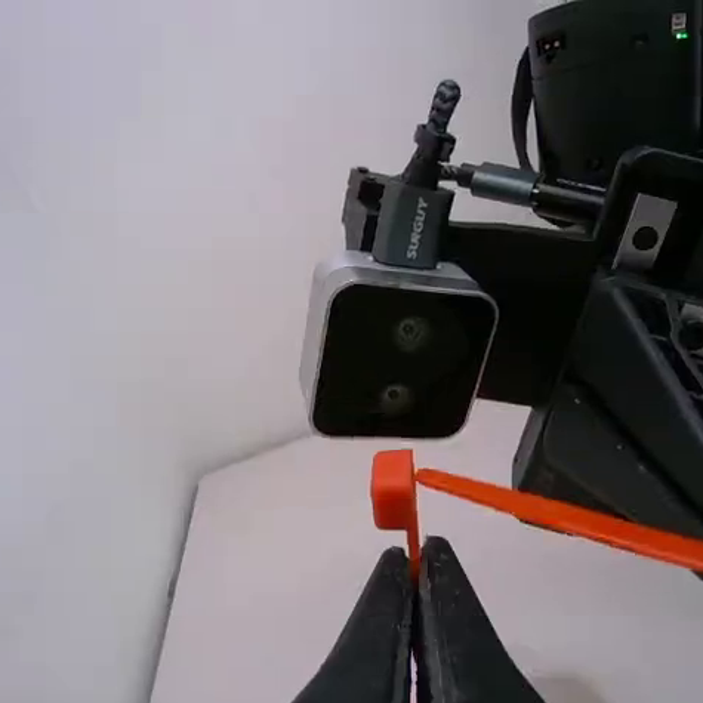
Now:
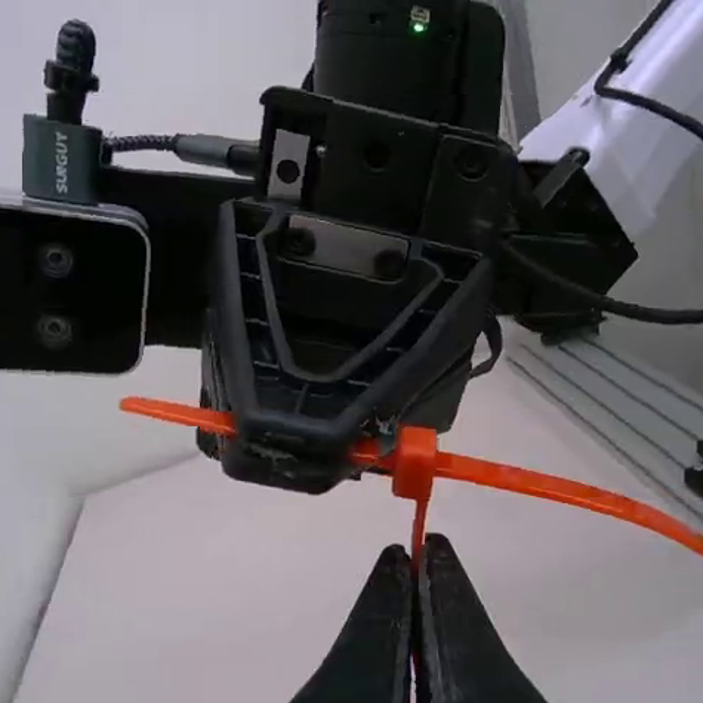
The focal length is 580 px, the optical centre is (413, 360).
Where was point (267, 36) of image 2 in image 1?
[358, 40]
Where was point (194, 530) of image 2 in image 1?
[303, 509]
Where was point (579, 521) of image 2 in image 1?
hidden
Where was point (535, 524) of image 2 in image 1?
hidden
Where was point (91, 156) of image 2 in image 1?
moved
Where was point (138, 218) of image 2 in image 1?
moved
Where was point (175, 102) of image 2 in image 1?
[275, 110]
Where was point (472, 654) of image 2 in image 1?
on the gripper
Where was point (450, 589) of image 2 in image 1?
on the gripper
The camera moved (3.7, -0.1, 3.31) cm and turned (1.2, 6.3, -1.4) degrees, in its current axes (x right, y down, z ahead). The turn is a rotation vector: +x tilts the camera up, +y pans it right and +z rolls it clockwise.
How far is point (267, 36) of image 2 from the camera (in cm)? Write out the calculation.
Same point in image 1: (358, 40)
Lens distortion: small
Corrected for the turn = (358, 40) rotated by (-1.2, -6.3, 1.4) degrees = (302, 49)
Parallax in x = 302 - 267 = 35 px
Pixels from centre = 302 - 413 = -111 px
Depth = (focal length * move right - pixels from centre * move ahead) / parallax = (580 * 3.7 - (-111) * 3.31) / 35 = (2146 - (-367.41)) / 35 = 2513.41 / 35 = 71.8 cm
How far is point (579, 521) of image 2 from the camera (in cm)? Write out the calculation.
Same point in image 1: hidden, so can't triangulate
Estimated depth: about 58.9 cm
